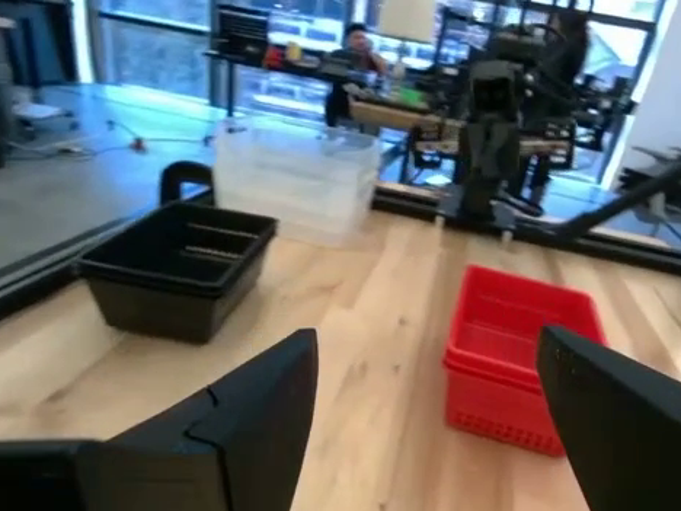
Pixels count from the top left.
For alignment with the red basket at (511, 304), the direction of travel is right.
The remaining forward travel before the fingers are even with the black basket at (181, 259) is 35 cm.
To line up with the black basket at (181, 259), the gripper must shift left.
